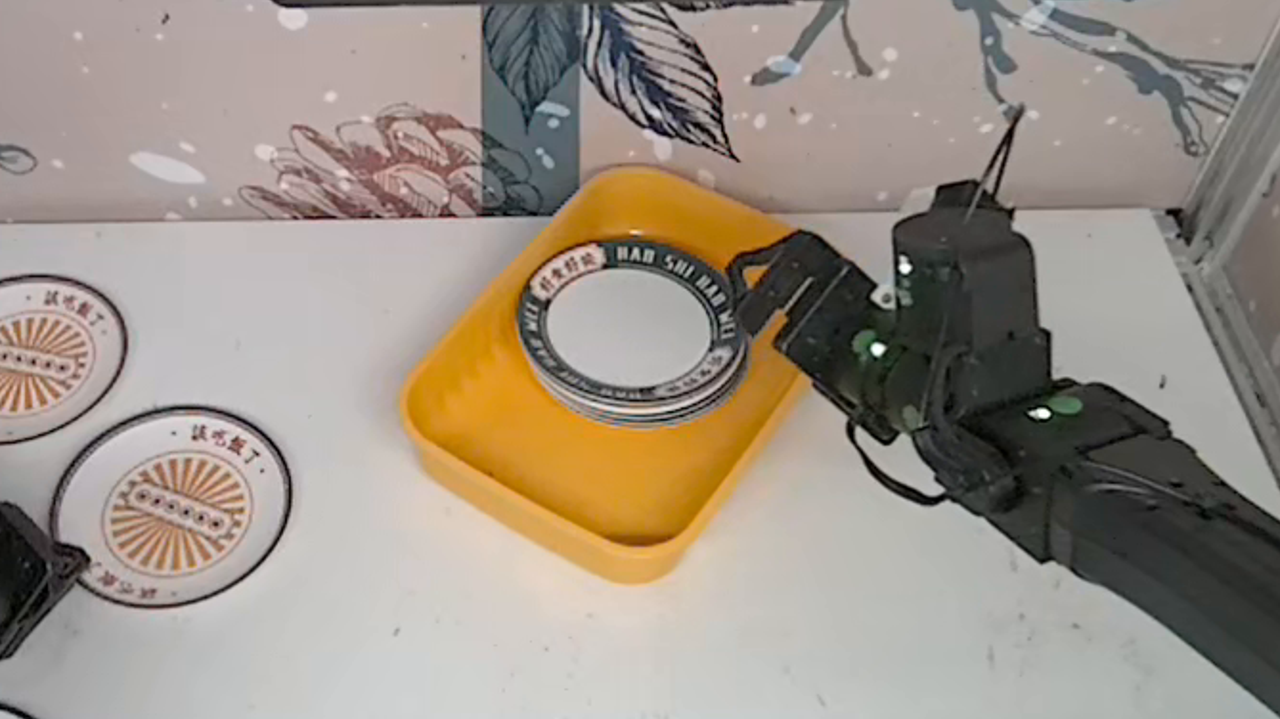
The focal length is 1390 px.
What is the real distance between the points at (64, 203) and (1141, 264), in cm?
94.8
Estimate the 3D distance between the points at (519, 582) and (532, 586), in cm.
1.0
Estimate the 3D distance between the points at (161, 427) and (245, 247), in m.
0.228
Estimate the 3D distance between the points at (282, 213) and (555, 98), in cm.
27.0
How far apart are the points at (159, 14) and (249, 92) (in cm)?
10.2
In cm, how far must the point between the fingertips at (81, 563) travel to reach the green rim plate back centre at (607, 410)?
40.4
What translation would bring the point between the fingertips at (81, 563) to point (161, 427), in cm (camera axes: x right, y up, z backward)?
4.2, 9.5, -7.2
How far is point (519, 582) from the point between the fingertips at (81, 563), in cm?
31.9
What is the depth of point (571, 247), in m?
1.150
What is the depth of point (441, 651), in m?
0.970
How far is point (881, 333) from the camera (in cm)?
76.2
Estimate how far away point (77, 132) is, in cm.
119.2
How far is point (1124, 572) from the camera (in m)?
0.593
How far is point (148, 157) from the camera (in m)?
1.215
